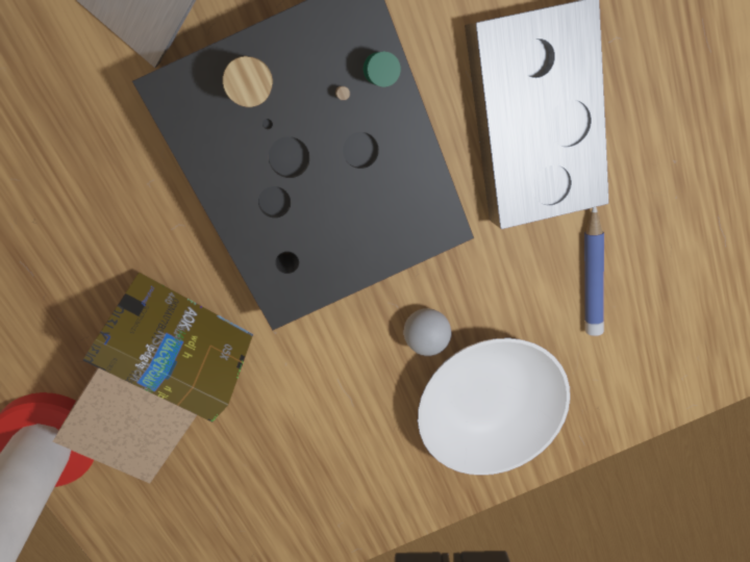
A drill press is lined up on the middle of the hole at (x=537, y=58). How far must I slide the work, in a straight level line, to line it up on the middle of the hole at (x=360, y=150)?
15.6cm
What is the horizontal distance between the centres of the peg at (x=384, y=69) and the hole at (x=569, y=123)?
16.6cm
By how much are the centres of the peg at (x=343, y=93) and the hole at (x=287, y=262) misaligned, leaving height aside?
13.5cm
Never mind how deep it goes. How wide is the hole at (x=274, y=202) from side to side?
2.5cm
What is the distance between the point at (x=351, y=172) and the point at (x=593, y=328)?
28.9cm
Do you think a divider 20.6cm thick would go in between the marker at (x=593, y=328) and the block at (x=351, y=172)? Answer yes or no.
No
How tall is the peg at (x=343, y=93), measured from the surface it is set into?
1.2cm
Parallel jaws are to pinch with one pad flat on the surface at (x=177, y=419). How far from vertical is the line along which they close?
0 deg
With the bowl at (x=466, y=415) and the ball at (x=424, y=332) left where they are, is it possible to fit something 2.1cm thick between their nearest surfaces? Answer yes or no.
No
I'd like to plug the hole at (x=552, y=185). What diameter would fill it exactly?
3.5cm
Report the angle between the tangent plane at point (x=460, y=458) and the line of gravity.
31 deg
